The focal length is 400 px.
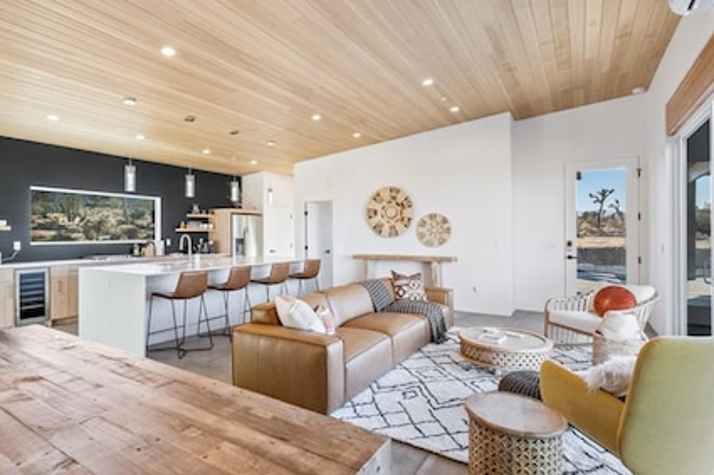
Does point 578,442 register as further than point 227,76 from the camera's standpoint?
No

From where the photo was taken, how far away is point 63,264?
5471 millimetres

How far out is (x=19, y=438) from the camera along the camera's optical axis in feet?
3.41

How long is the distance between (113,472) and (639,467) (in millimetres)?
1967

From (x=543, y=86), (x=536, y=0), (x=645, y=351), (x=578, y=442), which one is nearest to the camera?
(x=645, y=351)

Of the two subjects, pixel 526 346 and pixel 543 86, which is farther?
pixel 543 86

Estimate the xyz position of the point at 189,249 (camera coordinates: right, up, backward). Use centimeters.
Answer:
(-358, -24, -801)

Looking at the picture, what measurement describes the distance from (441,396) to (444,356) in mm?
876

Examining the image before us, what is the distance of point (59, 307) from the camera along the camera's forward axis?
17.6 ft

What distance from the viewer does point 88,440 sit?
1.05m

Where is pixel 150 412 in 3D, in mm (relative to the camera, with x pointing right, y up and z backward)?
(-677, -566, -1229)

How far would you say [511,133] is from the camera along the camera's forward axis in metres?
6.29

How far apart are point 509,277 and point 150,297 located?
4881 millimetres

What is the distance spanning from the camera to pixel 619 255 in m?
5.89

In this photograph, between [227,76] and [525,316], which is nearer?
[227,76]

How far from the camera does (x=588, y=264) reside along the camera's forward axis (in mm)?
6052

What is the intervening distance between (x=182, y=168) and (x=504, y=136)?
614 centimetres

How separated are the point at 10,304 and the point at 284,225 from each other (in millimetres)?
5605

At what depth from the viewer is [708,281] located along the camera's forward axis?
3.48 m

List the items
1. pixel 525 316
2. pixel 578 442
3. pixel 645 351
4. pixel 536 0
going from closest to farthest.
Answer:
pixel 645 351, pixel 578 442, pixel 536 0, pixel 525 316

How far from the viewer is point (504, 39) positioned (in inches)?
144

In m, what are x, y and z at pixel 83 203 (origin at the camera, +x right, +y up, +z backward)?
(-4.67, 0.57, -6.26)

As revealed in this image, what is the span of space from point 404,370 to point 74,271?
511 centimetres
